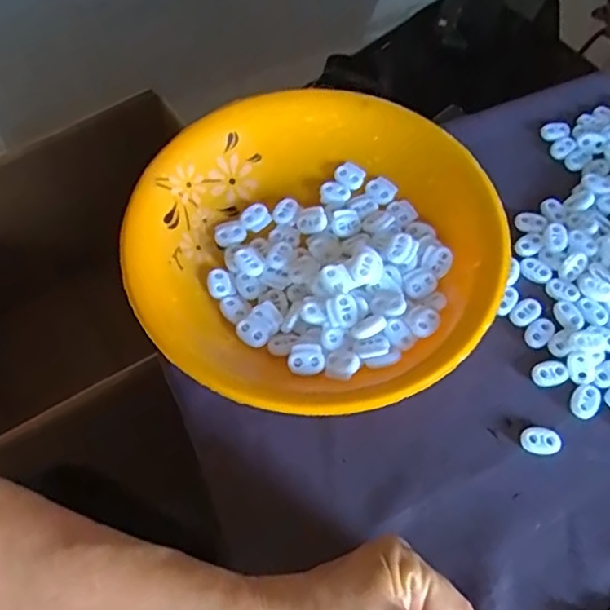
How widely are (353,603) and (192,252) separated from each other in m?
0.249

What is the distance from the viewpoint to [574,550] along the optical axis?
33.9 centimetres

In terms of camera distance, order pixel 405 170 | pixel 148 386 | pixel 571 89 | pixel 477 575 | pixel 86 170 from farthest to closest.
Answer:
pixel 86 170 > pixel 148 386 > pixel 571 89 > pixel 405 170 > pixel 477 575

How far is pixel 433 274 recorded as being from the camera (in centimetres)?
40.2

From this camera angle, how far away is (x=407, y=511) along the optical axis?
347 mm

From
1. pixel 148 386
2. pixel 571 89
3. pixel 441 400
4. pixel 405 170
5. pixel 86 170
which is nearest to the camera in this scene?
pixel 441 400

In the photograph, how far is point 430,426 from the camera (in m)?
0.367

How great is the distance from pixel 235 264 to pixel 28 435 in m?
0.331

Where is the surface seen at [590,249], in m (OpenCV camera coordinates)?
(0.198, -0.039, 0.423)

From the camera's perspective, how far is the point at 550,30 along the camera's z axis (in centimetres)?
73.7

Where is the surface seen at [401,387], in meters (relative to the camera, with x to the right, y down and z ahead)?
(0.055, 0.047, 0.347)

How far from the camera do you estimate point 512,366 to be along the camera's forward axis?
1.275ft

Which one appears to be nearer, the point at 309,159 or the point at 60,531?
the point at 60,531

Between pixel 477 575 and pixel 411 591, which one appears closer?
pixel 411 591

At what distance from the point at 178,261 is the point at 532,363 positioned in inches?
9.49

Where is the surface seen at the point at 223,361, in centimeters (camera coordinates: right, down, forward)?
(-4.9, 3.4, 36.4)

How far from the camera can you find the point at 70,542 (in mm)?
268

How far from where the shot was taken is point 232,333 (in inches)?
15.15

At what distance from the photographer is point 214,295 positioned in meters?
0.401

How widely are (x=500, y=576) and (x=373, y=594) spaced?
0.103 meters

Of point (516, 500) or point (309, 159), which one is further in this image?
point (309, 159)

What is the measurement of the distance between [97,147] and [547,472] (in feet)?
2.380

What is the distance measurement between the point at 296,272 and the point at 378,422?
111mm
